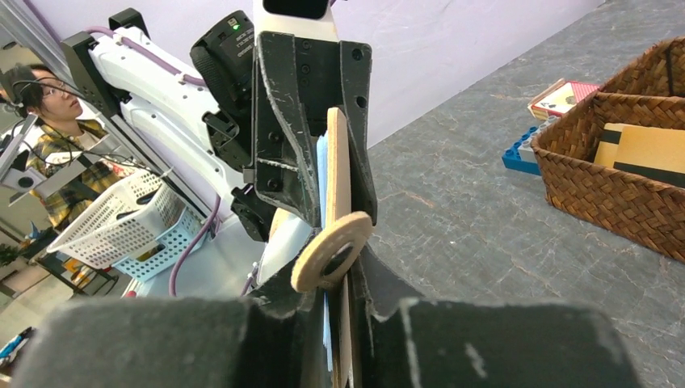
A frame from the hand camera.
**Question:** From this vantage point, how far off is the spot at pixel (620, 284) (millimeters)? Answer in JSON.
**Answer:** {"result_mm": 280}

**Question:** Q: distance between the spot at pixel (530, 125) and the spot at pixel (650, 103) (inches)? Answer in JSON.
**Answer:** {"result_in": 7.6}

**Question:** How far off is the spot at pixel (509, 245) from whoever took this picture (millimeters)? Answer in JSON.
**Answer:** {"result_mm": 367}

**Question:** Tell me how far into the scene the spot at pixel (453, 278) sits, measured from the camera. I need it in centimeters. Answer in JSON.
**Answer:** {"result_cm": 37.4}

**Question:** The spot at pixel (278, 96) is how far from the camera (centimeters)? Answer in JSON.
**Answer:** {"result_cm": 19.5}

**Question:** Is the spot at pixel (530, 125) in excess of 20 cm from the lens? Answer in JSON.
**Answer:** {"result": true}

